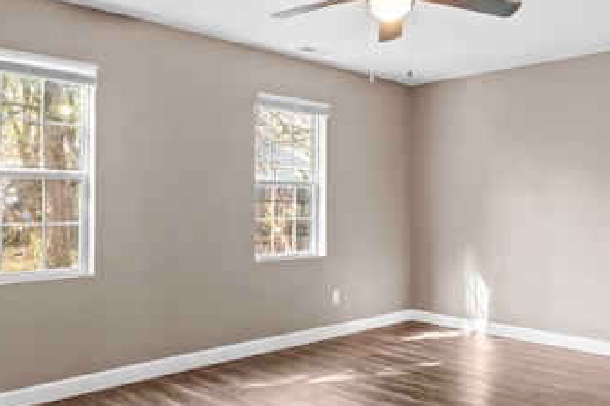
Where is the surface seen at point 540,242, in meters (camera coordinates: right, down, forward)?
(2.11, 0.35, 5.44)

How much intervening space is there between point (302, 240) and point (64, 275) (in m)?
2.19

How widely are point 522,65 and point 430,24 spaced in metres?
1.68

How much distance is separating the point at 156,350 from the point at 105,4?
240cm

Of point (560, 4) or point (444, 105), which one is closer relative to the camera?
point (560, 4)

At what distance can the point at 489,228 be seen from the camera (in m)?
5.81

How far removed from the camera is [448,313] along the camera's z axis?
243 inches

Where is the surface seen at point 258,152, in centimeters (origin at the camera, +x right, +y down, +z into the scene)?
(-39, -43, 511)

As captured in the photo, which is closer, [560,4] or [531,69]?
[560,4]

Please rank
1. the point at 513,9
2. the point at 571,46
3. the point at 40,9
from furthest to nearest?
1. the point at 571,46
2. the point at 40,9
3. the point at 513,9

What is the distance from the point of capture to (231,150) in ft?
15.8

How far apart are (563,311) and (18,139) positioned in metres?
4.50

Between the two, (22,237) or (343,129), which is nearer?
(22,237)

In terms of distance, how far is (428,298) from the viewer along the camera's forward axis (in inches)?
249

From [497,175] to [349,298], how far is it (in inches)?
71.9

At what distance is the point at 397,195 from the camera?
20.8ft

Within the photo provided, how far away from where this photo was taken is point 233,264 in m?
4.84

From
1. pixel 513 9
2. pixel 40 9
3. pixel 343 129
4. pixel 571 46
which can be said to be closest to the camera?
pixel 513 9

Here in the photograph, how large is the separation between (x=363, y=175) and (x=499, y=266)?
1.53 m

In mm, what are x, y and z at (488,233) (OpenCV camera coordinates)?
(1754, 284, 5821)

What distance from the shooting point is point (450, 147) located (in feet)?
20.1

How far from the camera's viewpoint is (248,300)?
4.95m

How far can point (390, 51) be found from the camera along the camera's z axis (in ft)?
16.5
